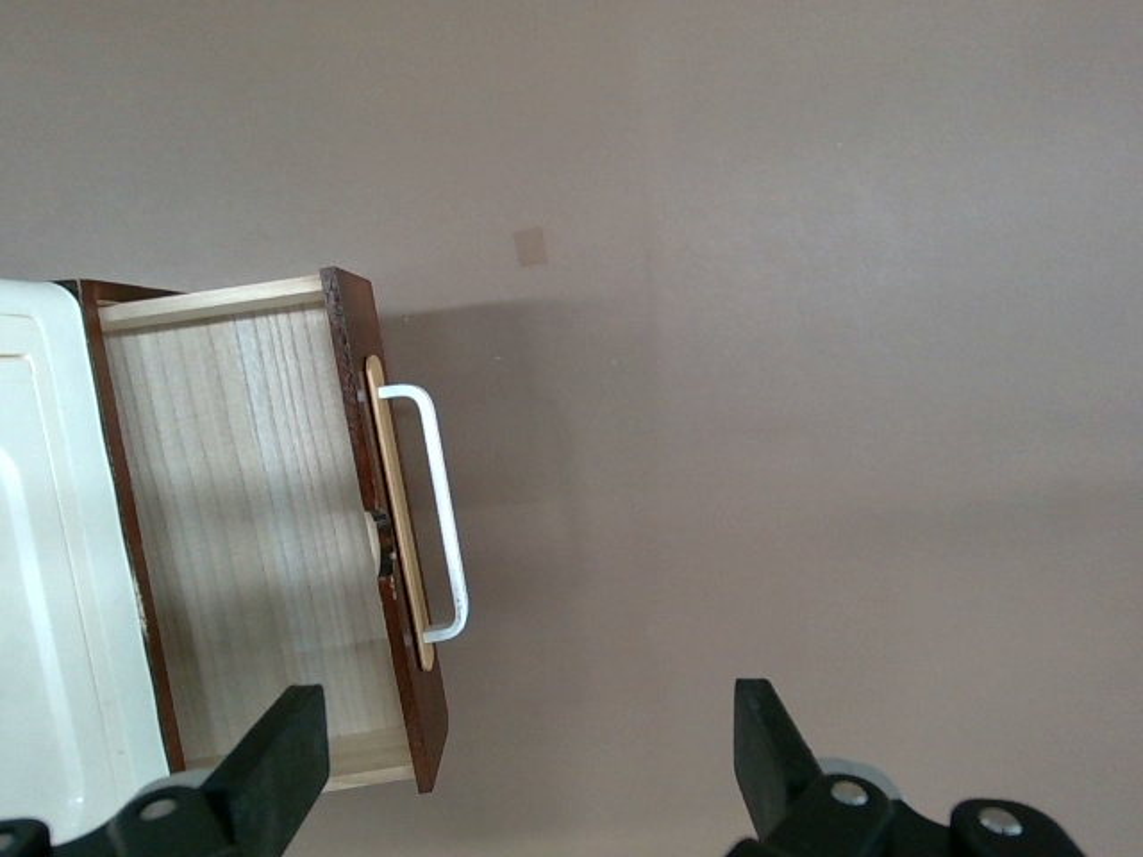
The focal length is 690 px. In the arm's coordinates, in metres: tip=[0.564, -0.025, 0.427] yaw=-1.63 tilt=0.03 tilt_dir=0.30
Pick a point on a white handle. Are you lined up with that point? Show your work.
White handle: pixel (395, 391)
Spot straight below the gripper: (564, 431)
Offset right in the picture ~ -0.100 m
Offset up in the picture ~ 0.045 m
Picture right, in the arm's axes = (cos(yaw), sin(yaw)) = (cos(-1.63), sin(-1.63)) = (-0.059, -0.998)
Picture up, in the arm's axes = (-sin(yaw), cos(yaw)) = (0.998, -0.059)
Move = offset right * picture right + offset up * picture up = -0.100 * (-0.059, -0.998) + 0.045 * (0.998, -0.059) = (0.051, 0.097) m
Target = tip + move = (0.564, -0.025) + (0.051, 0.097) = (0.615, 0.072) m
Length of the move = sqrt(0.051**2 + 0.097**2) = 0.110 m
Lined up (within 0.02 m)? 0.110 >= 0.02, so no
